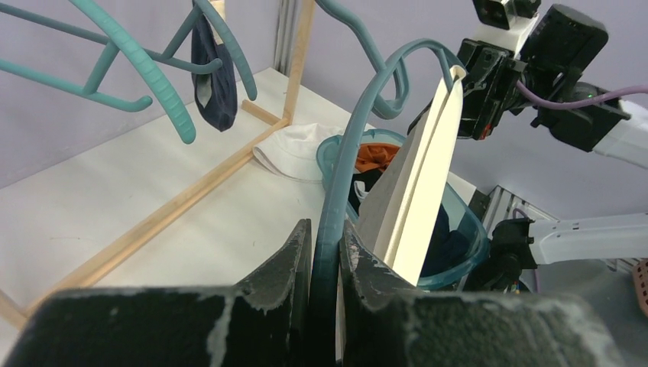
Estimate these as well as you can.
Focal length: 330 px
1. Say how much deeper point (x=520, y=196) sits than point (x=309, y=199).
approximately 17cm
2. Need to know if point (x=539, y=79) is further from the camera than point (x=58, y=53). Yes or no?
no
3. How far away from the viewer does point (x=260, y=32) sit?
approximately 91cm
4. is point (x=461, y=134) nearer to camera compared to point (x=540, y=174)
Yes or no?
yes
5. Based on this photo, what's the distance between point (x=309, y=199) and point (x=58, y=53)?
approximately 50cm
